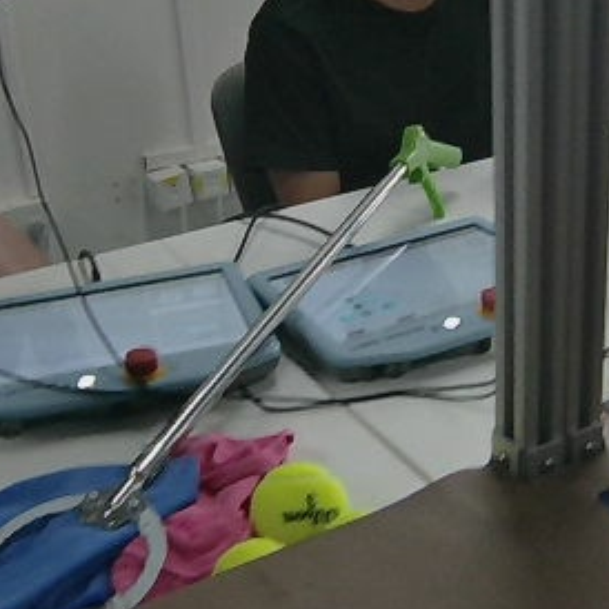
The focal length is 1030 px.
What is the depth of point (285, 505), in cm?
70.2
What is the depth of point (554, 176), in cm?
54.6
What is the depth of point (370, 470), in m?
0.81
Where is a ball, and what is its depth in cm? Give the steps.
Location: (301, 501)
Edges: (249, 516), (340, 486)
Apparent size = √((340 - 249)² + (516 - 486)²) = 96 px
Real size ≈ 6.6 cm
Depth = focal length × real size / apparent size = 1030 × 6.6 / 96 = 70.8 cm
